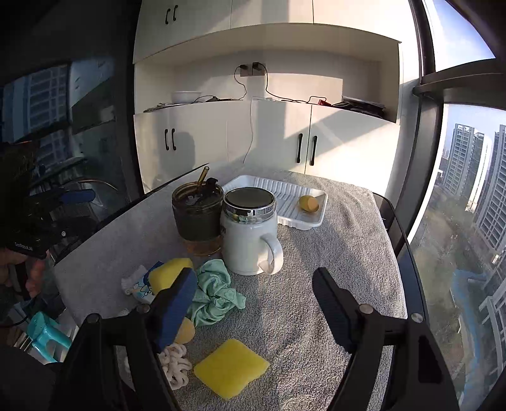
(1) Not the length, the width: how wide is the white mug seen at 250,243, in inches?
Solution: Best guess: 3.2 inches.
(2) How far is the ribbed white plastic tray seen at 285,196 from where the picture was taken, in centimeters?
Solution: 55.3 centimeters from the camera.
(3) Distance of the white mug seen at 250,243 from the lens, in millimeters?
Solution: The depth is 268 millimeters.
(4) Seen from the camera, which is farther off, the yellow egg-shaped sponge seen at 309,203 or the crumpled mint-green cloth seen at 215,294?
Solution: The yellow egg-shaped sponge is further away.
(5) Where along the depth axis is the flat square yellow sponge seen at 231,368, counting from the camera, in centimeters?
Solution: Somewhere near 15.6 centimeters.
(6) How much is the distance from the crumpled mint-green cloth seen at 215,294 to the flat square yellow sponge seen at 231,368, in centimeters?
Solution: Close to 9.1 centimeters.
